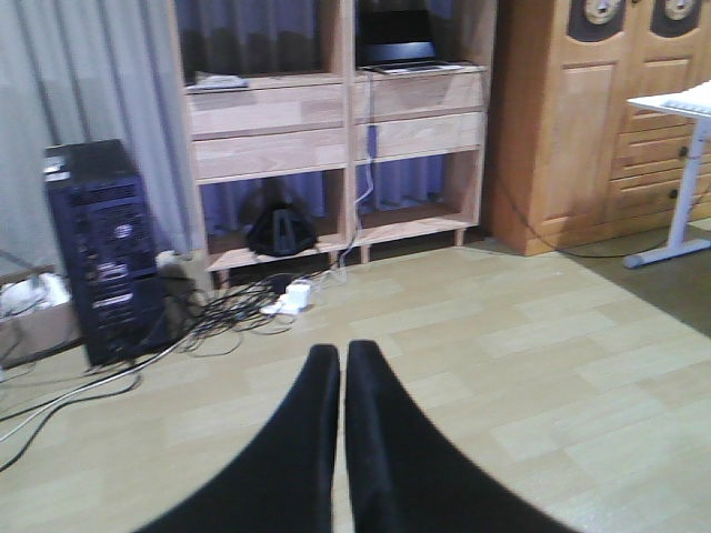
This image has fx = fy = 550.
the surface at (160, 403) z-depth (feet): 5.1
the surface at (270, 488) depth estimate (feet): 0.2
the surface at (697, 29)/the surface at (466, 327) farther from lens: surface at (697, 29)
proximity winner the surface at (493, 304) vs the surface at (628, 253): surface at (493, 304)
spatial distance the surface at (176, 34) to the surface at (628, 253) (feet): 6.4
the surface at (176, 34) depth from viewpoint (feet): 5.9
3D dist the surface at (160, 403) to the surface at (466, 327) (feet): 3.3
